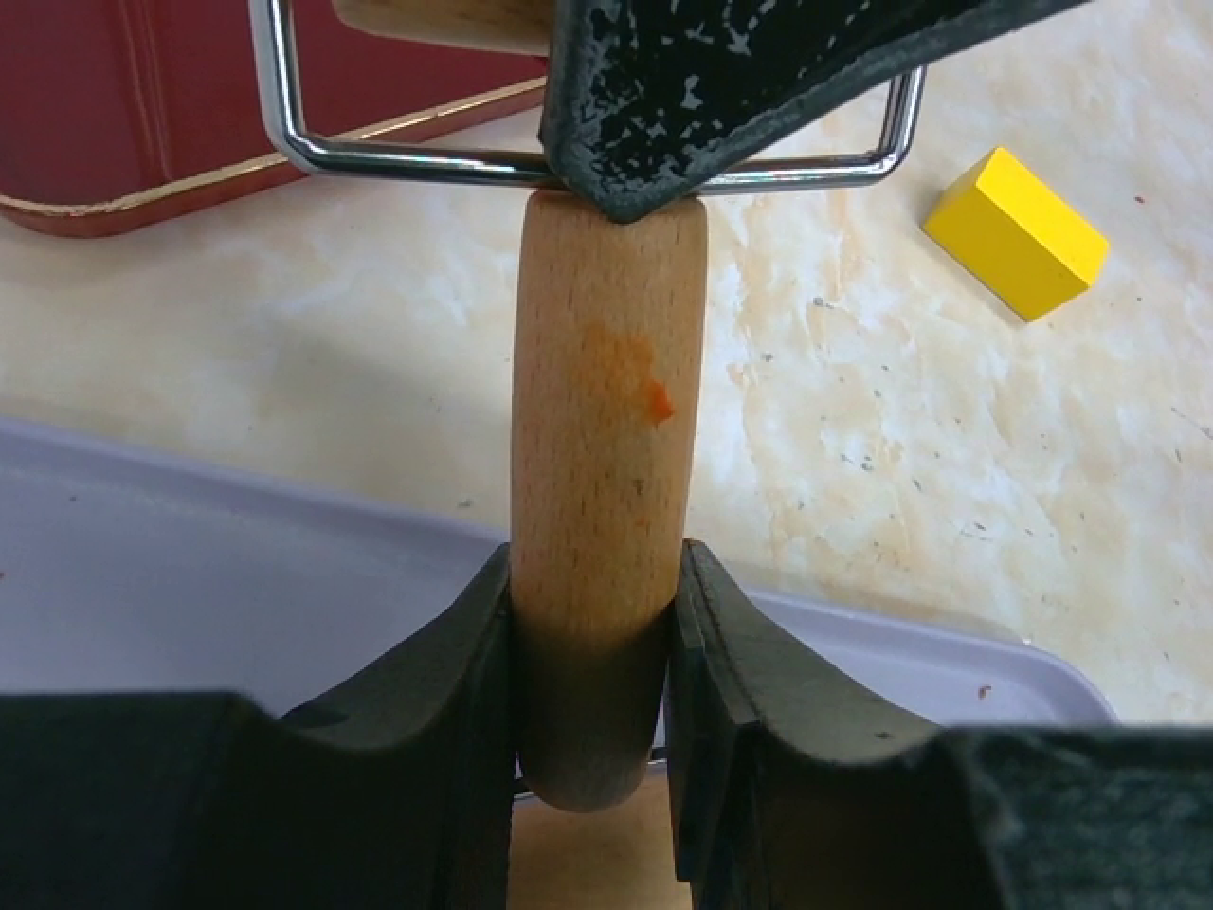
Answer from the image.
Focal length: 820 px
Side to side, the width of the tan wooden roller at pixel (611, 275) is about 2.2 centimeters.
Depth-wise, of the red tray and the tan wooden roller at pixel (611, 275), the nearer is the tan wooden roller.
